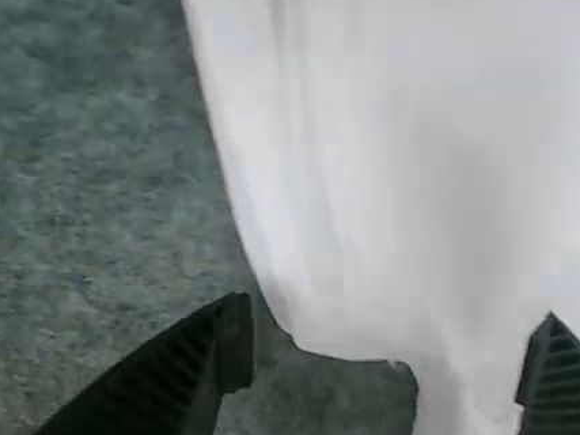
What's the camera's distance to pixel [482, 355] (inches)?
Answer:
6.6 in
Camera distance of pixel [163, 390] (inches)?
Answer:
4.0 in
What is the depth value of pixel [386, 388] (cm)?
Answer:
17.1 cm
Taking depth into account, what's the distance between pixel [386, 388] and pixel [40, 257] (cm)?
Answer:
9.7 cm
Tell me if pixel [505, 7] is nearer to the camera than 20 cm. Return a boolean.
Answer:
true
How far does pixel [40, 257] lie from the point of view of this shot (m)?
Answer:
0.147 m
